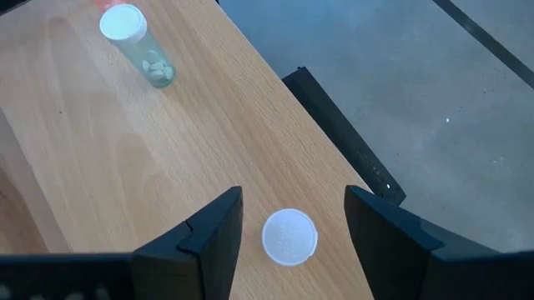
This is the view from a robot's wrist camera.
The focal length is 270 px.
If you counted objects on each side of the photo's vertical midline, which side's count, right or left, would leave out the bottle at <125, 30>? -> right
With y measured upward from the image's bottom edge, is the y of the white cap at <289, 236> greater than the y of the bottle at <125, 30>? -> no
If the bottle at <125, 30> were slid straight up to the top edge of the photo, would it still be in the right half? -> no
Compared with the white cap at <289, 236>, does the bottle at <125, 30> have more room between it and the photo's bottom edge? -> yes
